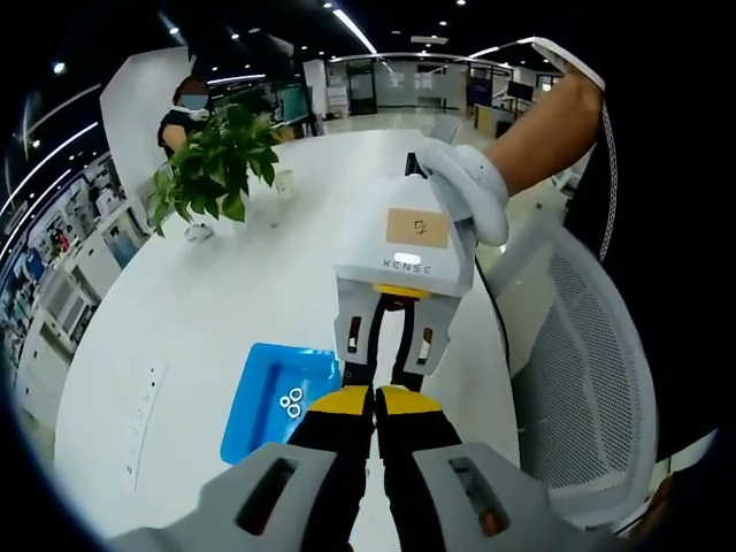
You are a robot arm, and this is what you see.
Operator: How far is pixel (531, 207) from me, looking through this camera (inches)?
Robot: 77 in.
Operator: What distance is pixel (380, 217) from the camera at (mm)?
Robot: 100 mm.
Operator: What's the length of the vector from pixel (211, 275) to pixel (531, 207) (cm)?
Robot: 254 cm.
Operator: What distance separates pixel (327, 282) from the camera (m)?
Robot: 0.44 m.
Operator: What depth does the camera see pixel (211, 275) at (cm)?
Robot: 48 cm.
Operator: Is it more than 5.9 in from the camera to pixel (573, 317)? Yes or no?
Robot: Yes.
